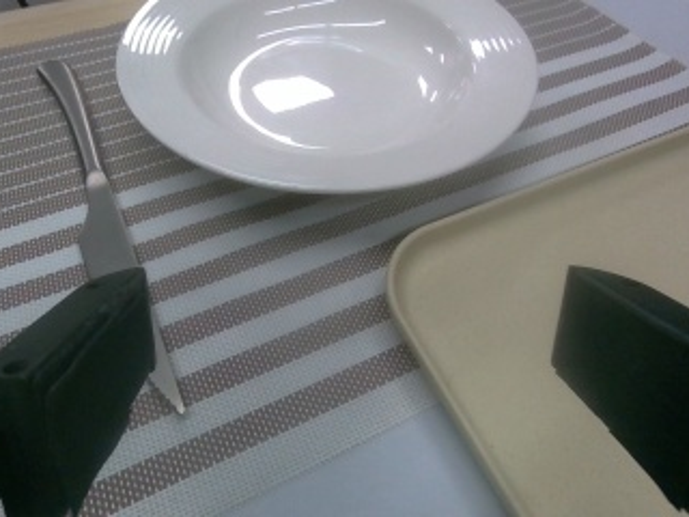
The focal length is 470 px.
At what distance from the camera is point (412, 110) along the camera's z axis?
0.824 feet

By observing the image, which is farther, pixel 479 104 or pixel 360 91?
pixel 360 91

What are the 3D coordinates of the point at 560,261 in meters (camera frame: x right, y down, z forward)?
(0.094, 0.001, 0.212)

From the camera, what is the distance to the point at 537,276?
8.14 inches

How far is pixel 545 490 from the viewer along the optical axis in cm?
16.1

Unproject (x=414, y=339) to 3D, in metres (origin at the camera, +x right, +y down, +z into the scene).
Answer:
(0.025, 0.029, 0.173)

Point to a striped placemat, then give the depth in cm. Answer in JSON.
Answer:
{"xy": [283, 281], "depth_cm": 19.5}

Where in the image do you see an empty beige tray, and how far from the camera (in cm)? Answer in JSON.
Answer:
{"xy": [606, 216], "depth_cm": 22.8}

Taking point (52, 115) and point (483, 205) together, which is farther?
point (52, 115)

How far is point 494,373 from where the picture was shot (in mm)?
181

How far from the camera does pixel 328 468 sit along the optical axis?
0.158 meters

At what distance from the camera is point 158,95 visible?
21.3cm

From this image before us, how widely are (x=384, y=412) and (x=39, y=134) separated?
0.728ft

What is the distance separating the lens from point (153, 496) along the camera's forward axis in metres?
0.147

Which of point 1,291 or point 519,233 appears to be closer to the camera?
point 1,291

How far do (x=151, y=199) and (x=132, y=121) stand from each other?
60mm

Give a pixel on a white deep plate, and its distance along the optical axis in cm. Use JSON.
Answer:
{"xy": [326, 74], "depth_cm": 26.9}

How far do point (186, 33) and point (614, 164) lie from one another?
231 mm

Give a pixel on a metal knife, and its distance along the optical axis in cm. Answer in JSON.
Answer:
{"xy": [104, 220], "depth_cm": 20.4}

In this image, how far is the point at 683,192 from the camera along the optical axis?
0.241 m

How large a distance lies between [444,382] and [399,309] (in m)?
0.032
